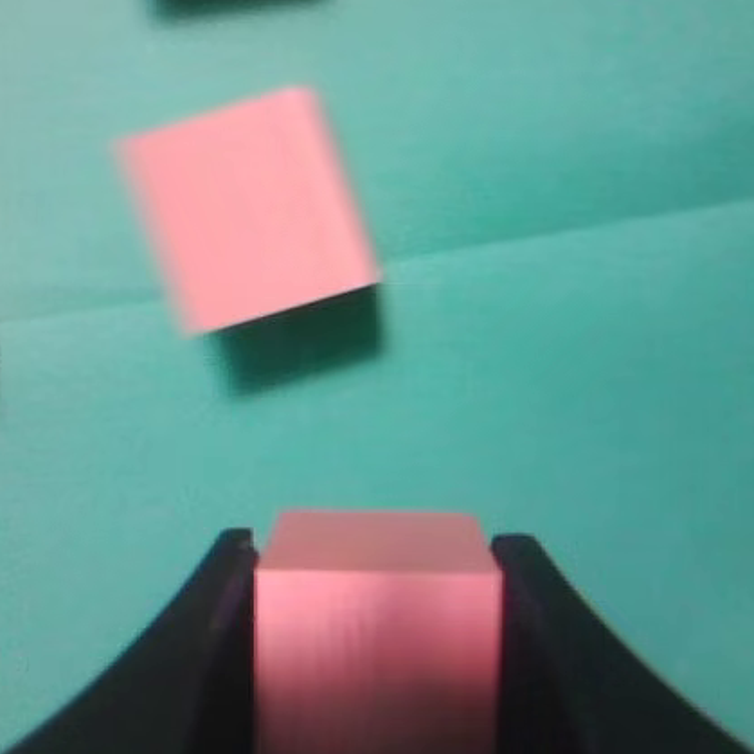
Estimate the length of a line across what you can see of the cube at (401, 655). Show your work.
True size ≈ 2.8 cm
Edges: (256, 655), (501, 655)
Apparent size = 501 - 256 = 245 px
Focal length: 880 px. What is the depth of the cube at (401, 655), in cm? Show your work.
Depth = focal length · true size / apparent size = 880 · 2.8 / 245 = 10.1 cm
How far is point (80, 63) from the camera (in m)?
0.15
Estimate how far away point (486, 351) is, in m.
0.16
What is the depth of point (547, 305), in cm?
15.6
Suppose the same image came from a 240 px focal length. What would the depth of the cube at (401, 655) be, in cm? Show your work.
Depth = focal length · true size / apparent size = 240 · 2.8 / 245 = 2.7 cm
